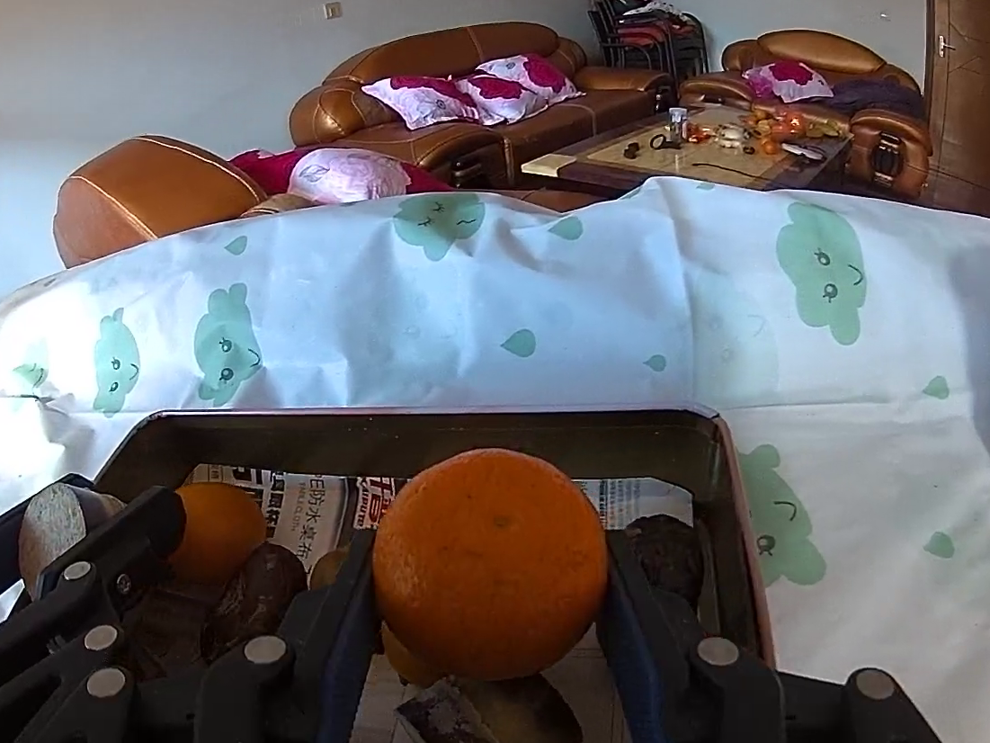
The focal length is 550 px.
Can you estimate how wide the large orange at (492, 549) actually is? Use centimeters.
4.4cm
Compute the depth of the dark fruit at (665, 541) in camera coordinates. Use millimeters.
134mm
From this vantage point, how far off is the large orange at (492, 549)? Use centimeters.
9.5cm
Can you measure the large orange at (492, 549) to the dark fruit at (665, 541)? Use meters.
0.061m
